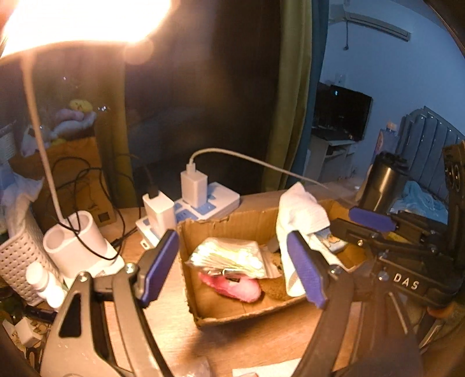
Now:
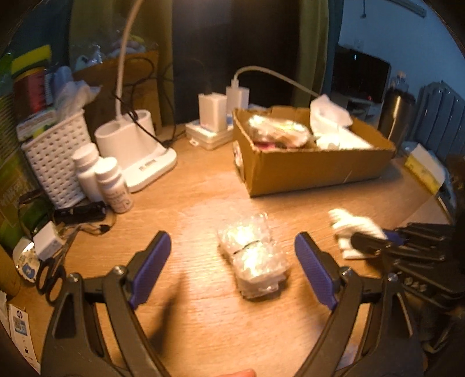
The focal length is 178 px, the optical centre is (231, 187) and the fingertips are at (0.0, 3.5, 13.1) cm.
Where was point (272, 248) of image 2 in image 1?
out of view
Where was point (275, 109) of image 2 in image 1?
[233, 216]
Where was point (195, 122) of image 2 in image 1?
[145, 220]
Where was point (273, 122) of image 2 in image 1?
[224, 249]
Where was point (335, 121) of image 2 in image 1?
[308, 227]
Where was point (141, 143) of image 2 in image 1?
[87, 255]
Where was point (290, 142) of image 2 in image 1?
[244, 275]
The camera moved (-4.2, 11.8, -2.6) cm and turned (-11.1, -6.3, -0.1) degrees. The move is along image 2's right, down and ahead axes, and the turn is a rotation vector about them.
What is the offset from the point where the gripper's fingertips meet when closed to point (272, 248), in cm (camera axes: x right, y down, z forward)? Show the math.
Match in image 1: out of view, so can't triangulate
Depth by eye ≈ 12.8 cm
Right of the camera ≈ 3.2 cm
Down from the camera ≈ 4.6 cm
From the fingertips = (right, down, depth) - fingertips = (3.2, 4.6, 12.8) - (0.0, 3.5, 13.1) = (3.2, 1.1, -0.3) cm
If I closed now, would that point be between the fingertips? maybe
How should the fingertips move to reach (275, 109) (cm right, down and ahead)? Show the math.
Match in image 1: (233, 216)
Lens distortion: too large to triangulate
Depth by eye ≈ 25.9 cm
Right of the camera ≈ 7.1 cm
Down from the camera ≈ -12.5 cm
From the fingertips = (right, down, depth) - fingertips = (7.1, -12.5, 25.9) - (0.0, 3.5, 13.1) = (7.1, -16.0, 12.8) cm
If I closed now, would that point be between the fingertips? no
